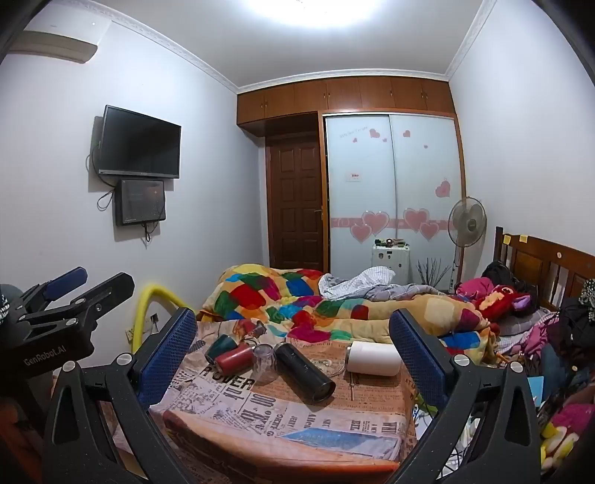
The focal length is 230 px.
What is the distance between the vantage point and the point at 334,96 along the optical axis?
209.2 cm

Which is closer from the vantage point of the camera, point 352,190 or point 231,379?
point 231,379

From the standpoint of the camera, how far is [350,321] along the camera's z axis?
3.057ft

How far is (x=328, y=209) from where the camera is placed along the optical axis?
2.383 m

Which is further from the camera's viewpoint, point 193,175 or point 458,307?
point 193,175

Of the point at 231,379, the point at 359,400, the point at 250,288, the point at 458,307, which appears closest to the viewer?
the point at 359,400

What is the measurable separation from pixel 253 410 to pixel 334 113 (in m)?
2.542

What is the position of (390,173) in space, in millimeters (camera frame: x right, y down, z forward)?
(1025, -743, 2122)

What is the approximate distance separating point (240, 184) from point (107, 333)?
7.109 feet

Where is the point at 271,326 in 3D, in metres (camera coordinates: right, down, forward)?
(-0.081, 0.346, 0.956)

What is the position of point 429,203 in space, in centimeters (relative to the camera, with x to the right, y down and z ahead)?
(143.0, -44.4, 202.9)

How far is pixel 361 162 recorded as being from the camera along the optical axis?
2198 millimetres

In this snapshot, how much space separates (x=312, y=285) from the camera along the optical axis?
135.2 centimetres

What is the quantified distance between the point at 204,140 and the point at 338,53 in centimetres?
159.0

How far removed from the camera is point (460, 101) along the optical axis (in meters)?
1.511

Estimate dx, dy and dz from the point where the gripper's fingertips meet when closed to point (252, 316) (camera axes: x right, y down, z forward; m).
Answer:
(-0.165, 0.269, 0.837)

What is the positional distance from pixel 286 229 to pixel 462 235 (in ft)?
7.444

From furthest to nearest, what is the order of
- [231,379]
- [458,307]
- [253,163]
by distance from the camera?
[253,163]
[458,307]
[231,379]

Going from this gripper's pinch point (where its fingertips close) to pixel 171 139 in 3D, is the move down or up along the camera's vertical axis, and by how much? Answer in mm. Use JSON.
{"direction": "up", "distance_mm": 846}

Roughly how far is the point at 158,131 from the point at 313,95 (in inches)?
67.21

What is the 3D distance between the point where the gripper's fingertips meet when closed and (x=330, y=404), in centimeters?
44.9

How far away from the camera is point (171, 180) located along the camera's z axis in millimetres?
1596

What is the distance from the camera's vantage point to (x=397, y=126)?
6.526ft

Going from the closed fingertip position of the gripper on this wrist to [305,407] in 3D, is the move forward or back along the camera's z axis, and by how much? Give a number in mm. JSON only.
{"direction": "forward", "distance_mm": 296}

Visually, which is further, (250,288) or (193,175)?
(193,175)

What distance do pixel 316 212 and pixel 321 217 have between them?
0.289ft

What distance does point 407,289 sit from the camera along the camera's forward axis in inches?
38.34
